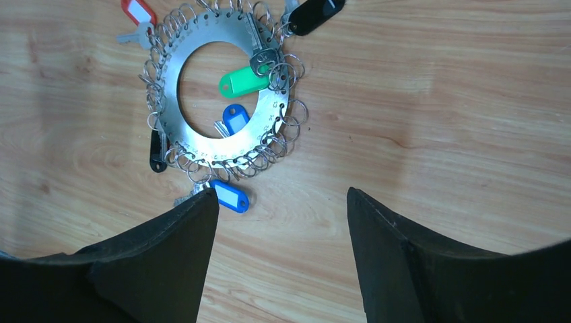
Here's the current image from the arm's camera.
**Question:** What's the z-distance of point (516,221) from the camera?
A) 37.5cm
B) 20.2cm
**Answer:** B

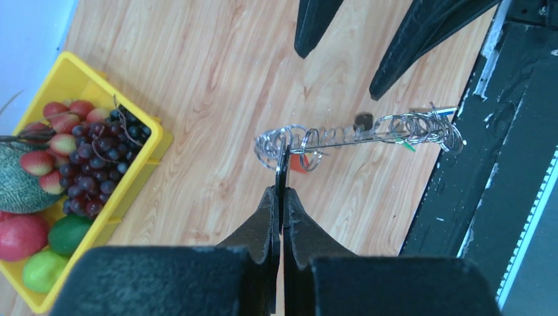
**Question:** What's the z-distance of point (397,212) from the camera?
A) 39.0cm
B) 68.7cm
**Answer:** A

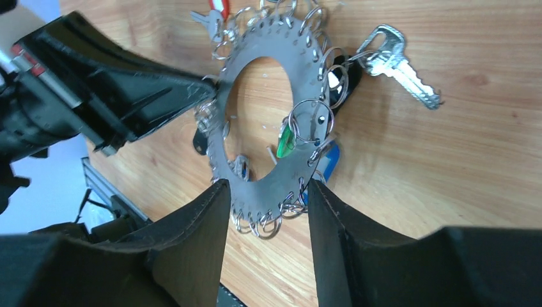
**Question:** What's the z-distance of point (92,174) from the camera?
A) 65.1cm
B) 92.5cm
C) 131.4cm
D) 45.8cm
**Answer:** A

